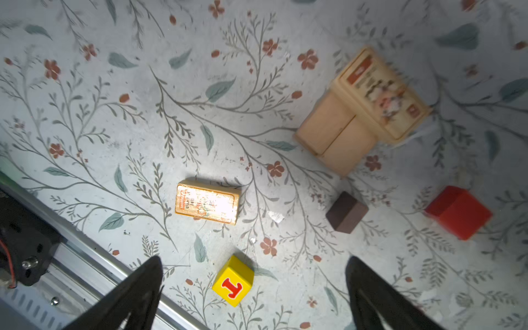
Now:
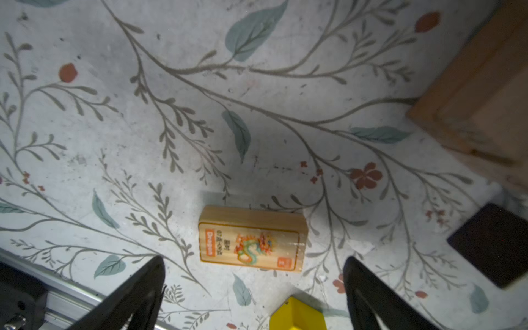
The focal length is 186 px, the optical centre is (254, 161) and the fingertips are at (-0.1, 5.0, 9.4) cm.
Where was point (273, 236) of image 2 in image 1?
[219, 197]
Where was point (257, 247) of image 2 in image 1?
[210, 204]
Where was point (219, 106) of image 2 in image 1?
[199, 123]
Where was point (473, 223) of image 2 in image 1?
[336, 203]
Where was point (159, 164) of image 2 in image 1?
[161, 152]
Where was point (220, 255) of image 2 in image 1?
[187, 208]
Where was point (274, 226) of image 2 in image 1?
[220, 191]
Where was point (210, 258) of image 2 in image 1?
[181, 210]
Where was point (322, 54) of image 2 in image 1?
[251, 103]
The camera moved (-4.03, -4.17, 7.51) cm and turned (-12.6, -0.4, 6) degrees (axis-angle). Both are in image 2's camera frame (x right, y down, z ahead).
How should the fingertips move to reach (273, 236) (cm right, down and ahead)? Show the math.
In image 1: (219, 197)
Lens distortion: small
Corrected for the turn = (219, 197) rotated by (12.6, 0.4, -6) degrees = (223, 159)
Shift in y = 159 − 236 = -77 px
Pixels from centre = 159 − 161 = -2 px
Depth = (focal length × move down − pixels from centre × move ahead) / shift = (186 × (-4.17) − (-2) × 7.51) / (-77) = (-775.62 − (-15.02)) / (-77) = -760.6 / (-77) = 9.9 cm
Right of the camera ≈ 1.0 cm
Down from the camera ≈ 3.7 cm
Offset = (right, down, depth) − fingertips = (1.0, 3.7, 9.9) − (-0.1, 5.0, 9.4) = (1.1, -1.3, 0.5) cm
Would closing now pinch that exact spot? maybe
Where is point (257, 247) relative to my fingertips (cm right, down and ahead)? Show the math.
In image 1: (210, 204)
Lens distortion: small
Corrected for the turn = (210, 204) rotated by (12.6, 0.4, -6) degrees = (215, 167)
Shift in y = 167 − 247 = -80 px
Pixels from centre = 167 − 161 = 6 px
Depth = (focal length × move down − pixels from centre × move ahead) / shift = (186 × (-4.17) − 6 × 7.51) / (-80) = (-775.62 − 45.06) / (-80) = -820.68 / (-80) = 10.3 cm
Right of the camera ≈ 0.2 cm
Down from the camera ≈ 4.5 cm
Offset = (right, down, depth) − fingertips = (0.2, 4.5, 10.3) − (-0.1, 5.0, 9.4) = (0.3, -0.5, 0.9) cm
Would closing now pinch that exact spot? maybe
